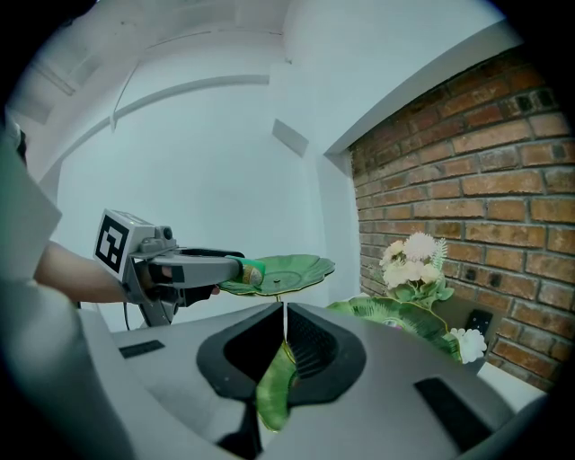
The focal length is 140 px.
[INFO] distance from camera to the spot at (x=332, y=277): 67.1 cm
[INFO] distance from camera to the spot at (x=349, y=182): 65.0 cm
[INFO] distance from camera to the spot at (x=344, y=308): 21.0 cm
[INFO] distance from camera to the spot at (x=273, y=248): 71.4 cm
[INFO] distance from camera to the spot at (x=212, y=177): 63.6 cm
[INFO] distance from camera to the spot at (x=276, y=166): 69.8 cm
